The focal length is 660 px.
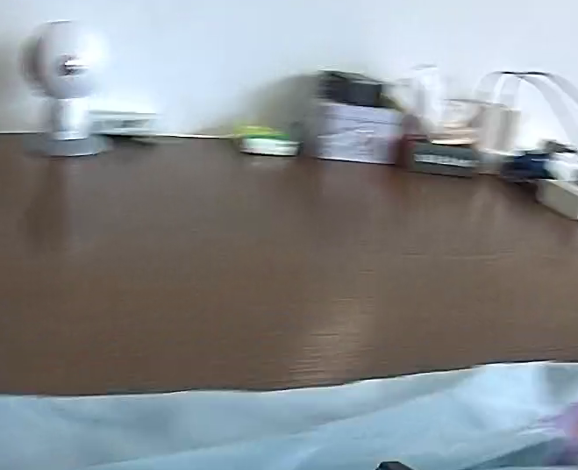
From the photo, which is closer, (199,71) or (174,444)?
(174,444)

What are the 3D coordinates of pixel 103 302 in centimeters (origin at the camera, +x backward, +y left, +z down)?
(-36.9, 10.7, 3.8)

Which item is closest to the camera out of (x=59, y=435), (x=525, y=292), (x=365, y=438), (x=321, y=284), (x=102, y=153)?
(x=59, y=435)

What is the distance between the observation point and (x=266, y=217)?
21.42 inches

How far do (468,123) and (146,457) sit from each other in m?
0.684

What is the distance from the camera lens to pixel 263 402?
28.7cm

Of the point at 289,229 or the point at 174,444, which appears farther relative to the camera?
the point at 289,229

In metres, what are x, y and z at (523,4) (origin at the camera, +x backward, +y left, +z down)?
(-0.846, -0.338, -0.324)

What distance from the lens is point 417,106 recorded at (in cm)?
76.1

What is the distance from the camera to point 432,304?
43.8 cm

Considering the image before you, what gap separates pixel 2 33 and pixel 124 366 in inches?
19.95

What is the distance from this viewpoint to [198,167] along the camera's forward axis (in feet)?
2.127

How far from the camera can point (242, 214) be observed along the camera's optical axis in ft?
1.778

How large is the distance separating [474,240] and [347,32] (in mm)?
340

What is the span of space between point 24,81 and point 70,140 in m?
0.119

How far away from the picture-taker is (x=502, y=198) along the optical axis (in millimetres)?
728

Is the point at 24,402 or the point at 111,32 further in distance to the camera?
the point at 111,32

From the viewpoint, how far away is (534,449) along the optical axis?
0.926 feet

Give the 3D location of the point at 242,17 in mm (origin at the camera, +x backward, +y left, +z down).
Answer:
(-740, 47, -254)

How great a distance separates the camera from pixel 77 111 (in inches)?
24.71

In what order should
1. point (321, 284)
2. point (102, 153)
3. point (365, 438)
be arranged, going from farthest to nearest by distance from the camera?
point (102, 153) > point (321, 284) > point (365, 438)

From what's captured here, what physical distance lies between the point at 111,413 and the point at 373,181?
48.0cm

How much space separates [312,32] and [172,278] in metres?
0.467
